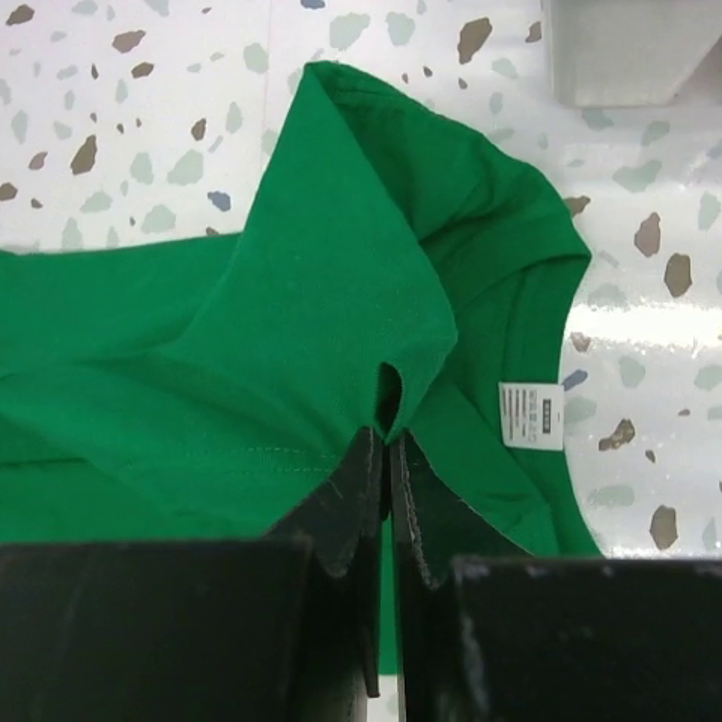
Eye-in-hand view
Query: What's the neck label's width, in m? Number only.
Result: 0.03
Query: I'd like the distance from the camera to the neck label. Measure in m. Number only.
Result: 0.28
